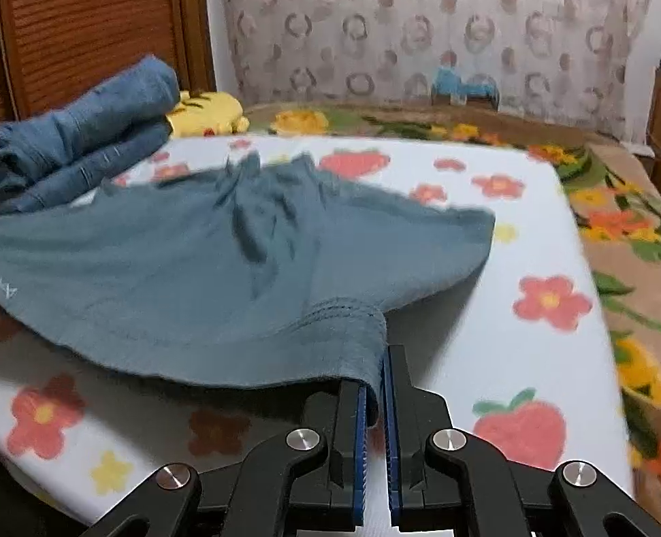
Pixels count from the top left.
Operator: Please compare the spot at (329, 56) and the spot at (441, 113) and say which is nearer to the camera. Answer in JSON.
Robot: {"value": "spot at (441, 113)"}
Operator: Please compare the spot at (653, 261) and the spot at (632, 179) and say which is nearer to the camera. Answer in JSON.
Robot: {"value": "spot at (653, 261)"}
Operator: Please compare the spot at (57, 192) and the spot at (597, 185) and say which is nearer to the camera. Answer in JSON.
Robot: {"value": "spot at (57, 192)"}
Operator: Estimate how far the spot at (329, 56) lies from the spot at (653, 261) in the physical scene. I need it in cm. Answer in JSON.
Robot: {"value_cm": 183.6}
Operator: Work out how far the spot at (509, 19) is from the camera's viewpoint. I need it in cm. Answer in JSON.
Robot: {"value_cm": 159.9}
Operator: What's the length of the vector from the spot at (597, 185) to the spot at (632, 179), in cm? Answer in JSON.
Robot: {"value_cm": 18.0}
